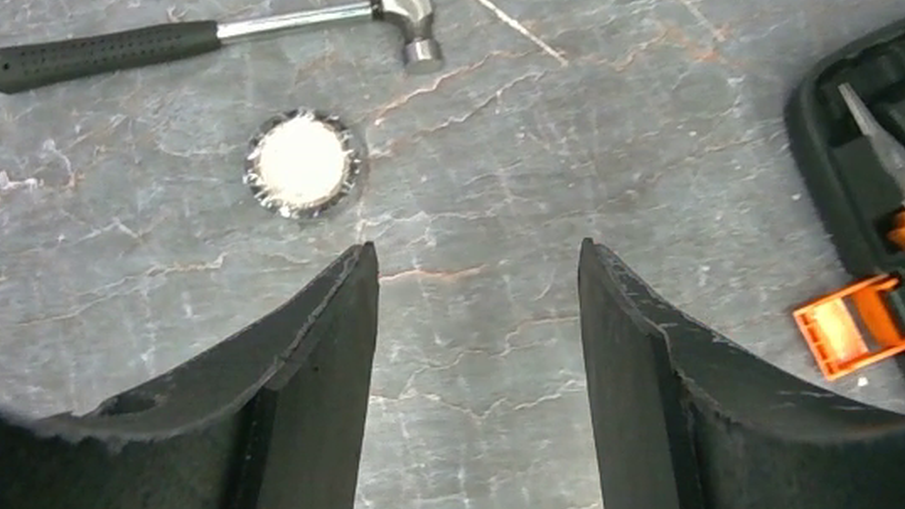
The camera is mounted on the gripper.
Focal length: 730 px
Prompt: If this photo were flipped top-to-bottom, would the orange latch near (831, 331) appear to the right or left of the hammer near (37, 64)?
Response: Right

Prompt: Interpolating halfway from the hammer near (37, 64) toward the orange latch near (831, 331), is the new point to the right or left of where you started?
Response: Right

